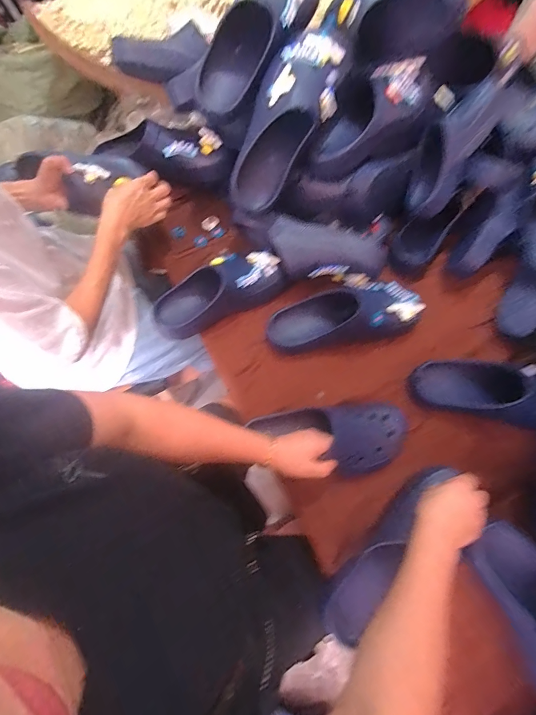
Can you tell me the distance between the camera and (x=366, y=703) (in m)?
0.328

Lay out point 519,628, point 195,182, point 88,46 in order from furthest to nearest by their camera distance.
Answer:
point 88,46 → point 195,182 → point 519,628

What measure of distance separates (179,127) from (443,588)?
91.0 cm

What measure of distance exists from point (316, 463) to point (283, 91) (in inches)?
22.63

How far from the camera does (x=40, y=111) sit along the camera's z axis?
58.01 inches

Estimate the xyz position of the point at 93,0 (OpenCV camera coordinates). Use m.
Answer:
(-0.466, -0.953, 0.967)

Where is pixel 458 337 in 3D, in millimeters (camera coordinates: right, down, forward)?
(381, -41, 725)

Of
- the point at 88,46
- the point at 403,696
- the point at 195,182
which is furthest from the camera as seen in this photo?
the point at 88,46

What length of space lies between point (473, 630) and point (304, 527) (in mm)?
301

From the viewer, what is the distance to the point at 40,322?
1.734 feet

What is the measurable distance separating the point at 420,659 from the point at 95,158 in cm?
92.2

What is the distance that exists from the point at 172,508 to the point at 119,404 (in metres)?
0.210

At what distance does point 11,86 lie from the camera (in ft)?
4.634

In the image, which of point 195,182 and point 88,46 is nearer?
point 195,182

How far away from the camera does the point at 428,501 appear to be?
0.485 m

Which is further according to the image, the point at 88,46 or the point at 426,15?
the point at 88,46

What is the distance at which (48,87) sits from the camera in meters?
1.422

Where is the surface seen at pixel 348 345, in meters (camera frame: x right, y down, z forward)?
(0.157, -0.023, 0.709)

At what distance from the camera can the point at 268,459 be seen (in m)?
0.519

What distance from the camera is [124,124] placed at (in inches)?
32.95

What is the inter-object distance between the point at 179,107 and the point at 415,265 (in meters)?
0.553

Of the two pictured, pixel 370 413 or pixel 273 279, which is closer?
pixel 370 413

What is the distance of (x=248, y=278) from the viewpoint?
0.663m
